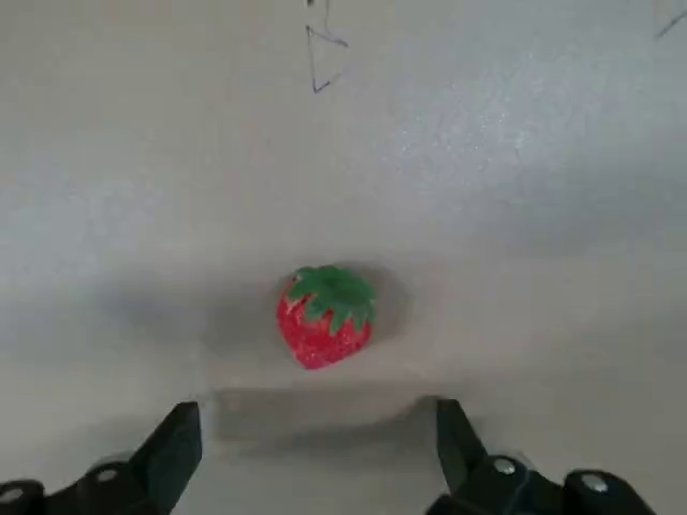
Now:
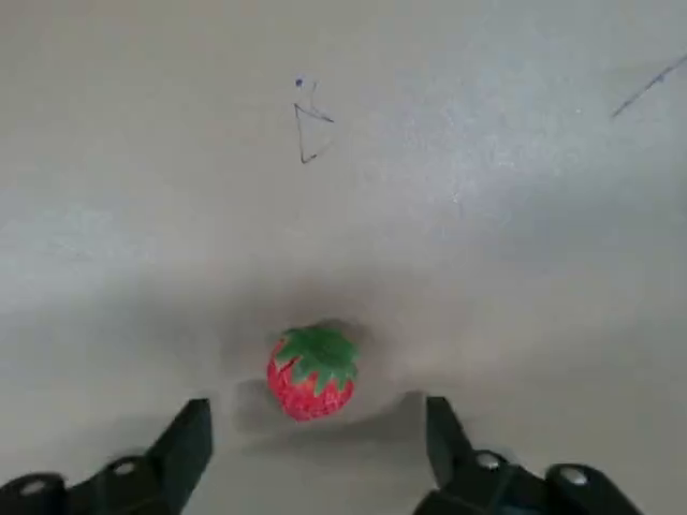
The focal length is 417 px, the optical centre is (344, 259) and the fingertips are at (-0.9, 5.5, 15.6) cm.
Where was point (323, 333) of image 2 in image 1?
[338, 271]
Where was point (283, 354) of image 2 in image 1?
[296, 292]
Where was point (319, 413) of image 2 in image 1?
[334, 357]
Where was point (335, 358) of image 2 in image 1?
[352, 296]
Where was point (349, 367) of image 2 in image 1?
[367, 307]
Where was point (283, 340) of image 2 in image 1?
[295, 279]
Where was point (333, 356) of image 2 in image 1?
[349, 294]
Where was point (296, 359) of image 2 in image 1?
[310, 297]
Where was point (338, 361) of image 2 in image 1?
[355, 299]
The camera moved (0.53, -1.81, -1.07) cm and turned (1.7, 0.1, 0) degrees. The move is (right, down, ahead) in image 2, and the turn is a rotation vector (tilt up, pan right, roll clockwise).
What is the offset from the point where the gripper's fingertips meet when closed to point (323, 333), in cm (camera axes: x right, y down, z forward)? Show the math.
In image 1: (338, 271)
Lens distortion: small
Without the rotation = (338, 271) rotated by (-1.7, -0.1, 0) degrees = (337, 283)
Disparity in y = 283 − 333 = -50 px
Pixels from centre = 283 − 259 = 24 px
Depth = (focal length × move down − pixels from centre × move ahead) ÷ disparity = (417 × (-1.81) − 24 × (-1.07)) ÷ (-50) = (-754.77 − (-25.68)) ÷ (-50) = -729.09 ÷ (-50) = 14.6 cm
Right of the camera = (x − centre x) × depth ÷ focal length = (323 − 344) × 14.6 ÷ 417 = -0.7 cm
Down from the camera = (y − centre y) × depth ÷ focal length = (333 − 259) × 14.6 ÷ 417 = 2.6 cm
From the fingertips = (right, down, depth) − fingertips = (-0.7, 2.6, 14.6) − (-0.9, 5.5, 15.6) = (0.2, -2.9, -1.0) cm
Between the fingers? no
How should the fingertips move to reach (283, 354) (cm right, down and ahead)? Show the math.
In image 1: (296, 292)
Lens distortion: small
Without the rotation = (296, 292) rotated by (-1.7, -0.1, 0) degrees = (295, 304)
Disparity in y = 304 − 354 = -50 px
Pixels from centre = 304 − 259 = 45 px
Depth = (focal length × move down − pixels from centre × move ahead) ÷ disparity = (417 × (-1.81) − 45 × (-1.07)) ÷ (-50) = (-754.77 − (-48.15)) ÷ (-50) = -706.62 ÷ (-50) = 14.1 cm
Right of the camera = (x − centre x) × depth ÷ focal length = (283 − 344) × 14.1 ÷ 417 = -2.1 cm
Down from the camera = (y − centre y) × depth ÷ focal length = (354 − 259) × 14.1 ÷ 417 = 3.2 cm
From the fingertips = (right, down, depth) − fingertips = (-2.1, 3.2, 14.1) − (-0.9, 5.5, 15.6) = (-1.2, -2.3, -1.5) cm
Between the fingers? no
